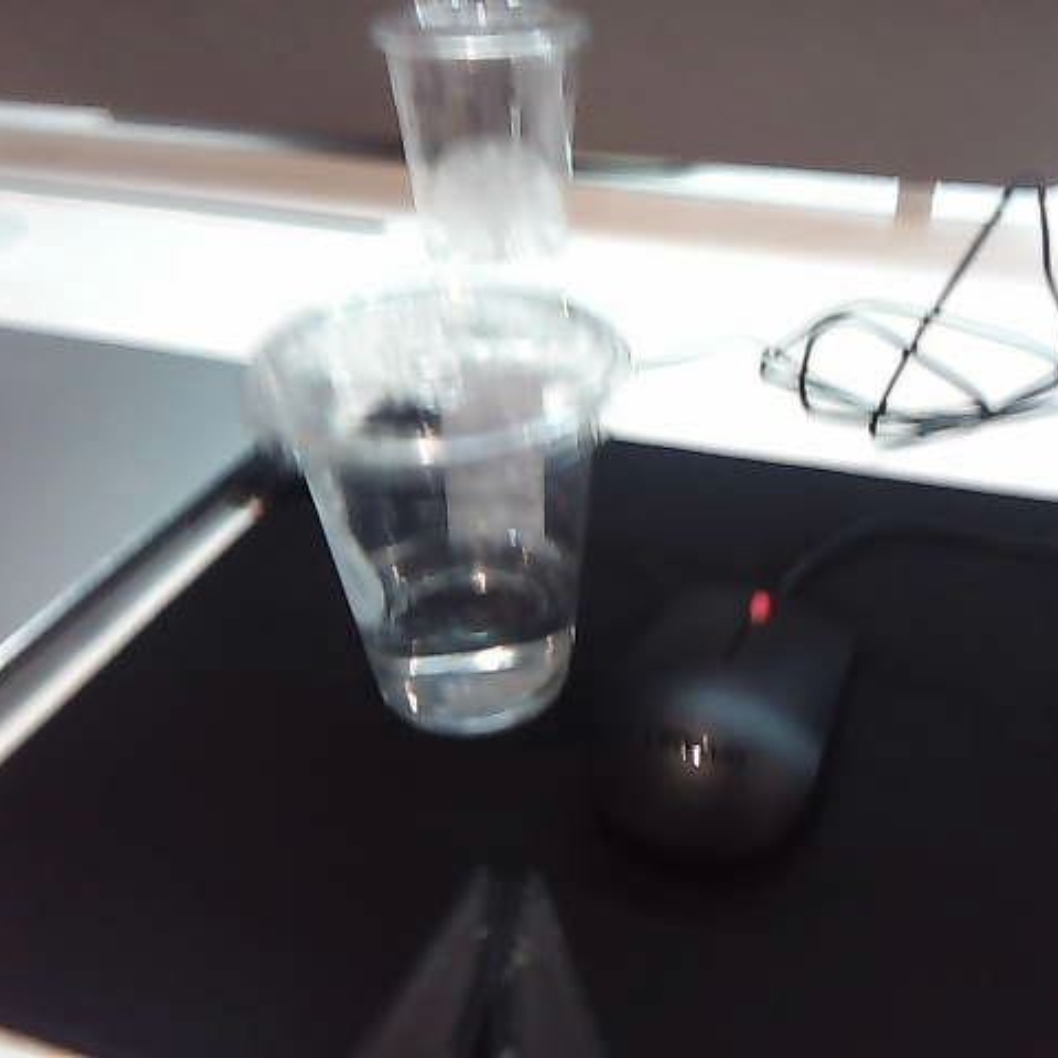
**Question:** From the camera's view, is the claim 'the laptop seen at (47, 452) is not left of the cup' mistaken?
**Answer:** yes

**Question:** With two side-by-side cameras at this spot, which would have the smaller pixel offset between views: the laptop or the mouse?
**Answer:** the laptop

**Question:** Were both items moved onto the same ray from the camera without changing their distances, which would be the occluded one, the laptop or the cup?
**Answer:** the laptop

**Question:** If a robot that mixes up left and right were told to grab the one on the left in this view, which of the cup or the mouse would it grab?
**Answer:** the mouse

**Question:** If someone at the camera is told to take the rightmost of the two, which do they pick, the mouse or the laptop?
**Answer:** the mouse

